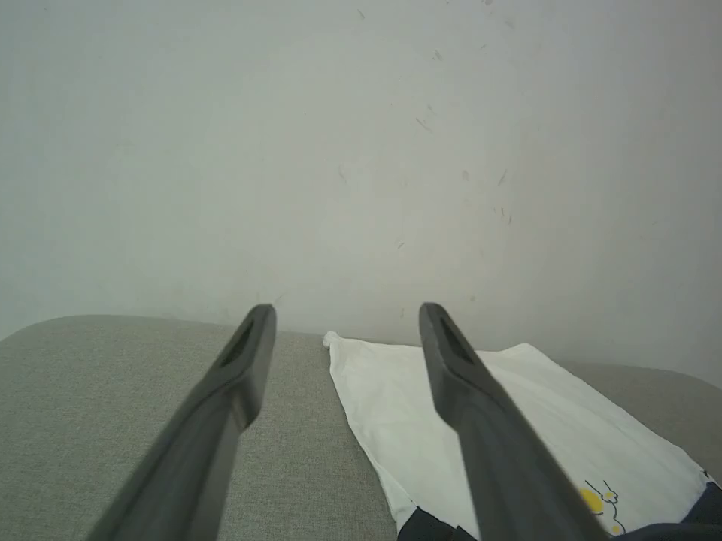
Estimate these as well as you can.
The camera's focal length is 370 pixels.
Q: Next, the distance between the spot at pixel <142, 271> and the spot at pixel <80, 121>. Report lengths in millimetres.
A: 247 mm.
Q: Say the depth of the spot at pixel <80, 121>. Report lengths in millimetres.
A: 529 mm.
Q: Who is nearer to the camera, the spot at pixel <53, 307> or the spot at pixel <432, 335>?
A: The spot at pixel <432, 335>.
